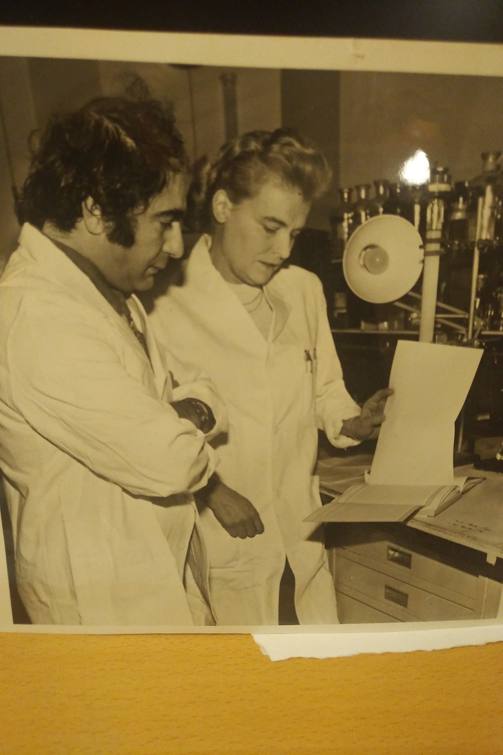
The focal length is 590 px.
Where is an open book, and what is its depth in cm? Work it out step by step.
Pixel: (412, 440)
Opposite edges: (372, 520), (455, 346)
Apparent span = sqrt((455 - 372)^2 + (520 - 346)^2) = 193 px
Physical span: about 41.4 cm
Distance from the camera = focal length * physical span / apparent span = 590 * 41.4 / 193 = 126.6 cm
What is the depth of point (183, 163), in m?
1.15
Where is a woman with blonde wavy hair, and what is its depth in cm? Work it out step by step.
Pixel: (264, 374)
Opposite edges: (249, 133), (275, 624)
Apparent span = sqrt((275 - 249)^2 + (624 - 133)^2) = 492 px
Physical span: about 102.8 cm
Distance from the camera = focal length * physical span / apparent span = 590 * 102.8 / 492 = 123.3 cm
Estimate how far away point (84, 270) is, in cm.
115.3
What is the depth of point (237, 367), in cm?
121.7
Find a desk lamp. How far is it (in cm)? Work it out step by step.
Pixel: (399, 272)
Opposite edges: (369, 220), (460, 455)
Apparent span = sqrt((460 - 369)^2 + (455 - 220)^2) = 252 px
Physical span: about 52.4 cm
Distance from the camera = focal length * physical span / apparent span = 590 * 52.4 / 252 = 122.7 cm
